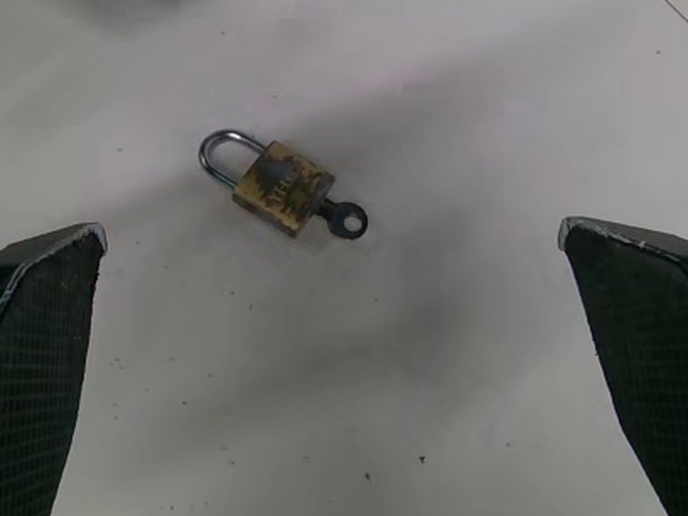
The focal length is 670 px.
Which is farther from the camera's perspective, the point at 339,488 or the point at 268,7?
the point at 268,7

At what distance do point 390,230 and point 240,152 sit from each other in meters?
0.053

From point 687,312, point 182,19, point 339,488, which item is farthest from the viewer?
point 182,19

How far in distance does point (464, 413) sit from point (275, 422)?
0.047 meters

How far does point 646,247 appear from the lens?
0.084 metres

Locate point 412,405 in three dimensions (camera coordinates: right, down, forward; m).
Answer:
(0.017, 0.038, 0.176)

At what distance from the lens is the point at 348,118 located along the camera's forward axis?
0.219m

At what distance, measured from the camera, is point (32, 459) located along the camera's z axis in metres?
0.071

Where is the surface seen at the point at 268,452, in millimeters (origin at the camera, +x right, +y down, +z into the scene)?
(-18, 46, 161)

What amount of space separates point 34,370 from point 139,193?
12.8 cm

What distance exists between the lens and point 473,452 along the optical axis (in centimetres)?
16.6

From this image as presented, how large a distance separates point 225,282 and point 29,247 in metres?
0.105

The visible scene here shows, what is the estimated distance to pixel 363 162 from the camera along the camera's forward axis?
8.36 inches

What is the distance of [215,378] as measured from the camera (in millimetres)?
169

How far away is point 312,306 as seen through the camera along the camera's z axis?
0.188m

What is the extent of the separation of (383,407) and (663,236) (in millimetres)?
100

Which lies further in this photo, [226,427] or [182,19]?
[182,19]

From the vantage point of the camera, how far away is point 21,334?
2.71 inches

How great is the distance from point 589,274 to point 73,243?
0.073 m

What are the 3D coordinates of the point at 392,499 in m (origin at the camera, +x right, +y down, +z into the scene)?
(0.011, 0.056, 0.160)

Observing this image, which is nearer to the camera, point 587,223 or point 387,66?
point 587,223

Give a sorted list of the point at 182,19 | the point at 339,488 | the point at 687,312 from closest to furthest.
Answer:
the point at 687,312
the point at 339,488
the point at 182,19

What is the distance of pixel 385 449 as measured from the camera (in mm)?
168
